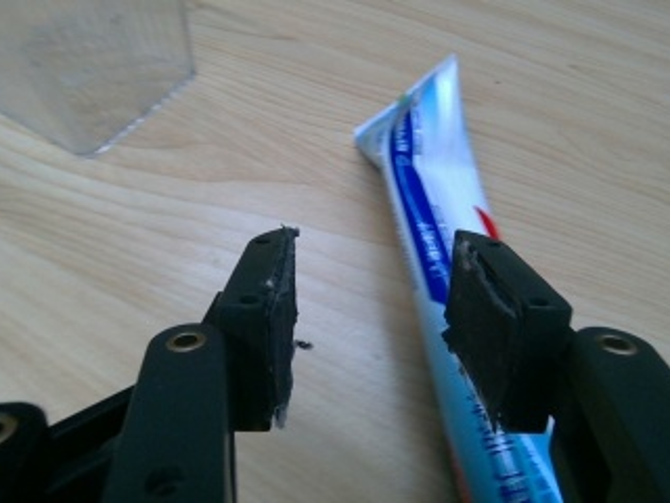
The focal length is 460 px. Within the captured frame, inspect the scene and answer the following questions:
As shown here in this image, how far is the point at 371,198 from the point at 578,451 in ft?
0.497

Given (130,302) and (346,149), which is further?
(346,149)

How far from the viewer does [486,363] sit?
0.276ft

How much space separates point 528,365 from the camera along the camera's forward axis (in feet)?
0.244

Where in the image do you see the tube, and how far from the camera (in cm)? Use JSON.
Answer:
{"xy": [423, 158], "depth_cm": 17.4}

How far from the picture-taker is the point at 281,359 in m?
0.082

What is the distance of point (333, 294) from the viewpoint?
0.180 meters

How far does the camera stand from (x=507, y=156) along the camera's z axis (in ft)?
0.741

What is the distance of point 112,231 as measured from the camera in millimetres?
190

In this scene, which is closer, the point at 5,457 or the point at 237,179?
the point at 5,457

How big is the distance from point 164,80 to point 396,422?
0.622 feet

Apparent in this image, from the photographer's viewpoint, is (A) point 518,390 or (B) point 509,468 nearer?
(A) point 518,390

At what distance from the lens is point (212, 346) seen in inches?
2.72

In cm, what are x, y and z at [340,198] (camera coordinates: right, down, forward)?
(0.2, -2.4, 20.6)

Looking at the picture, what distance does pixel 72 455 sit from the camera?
0.206 ft

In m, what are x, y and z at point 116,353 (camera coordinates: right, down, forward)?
(-0.079, 0.037, 0.164)

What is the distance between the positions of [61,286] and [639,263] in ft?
0.787

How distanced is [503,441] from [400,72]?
20.4cm

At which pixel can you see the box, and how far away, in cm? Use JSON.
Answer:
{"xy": [72, 63], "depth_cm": 17.7}
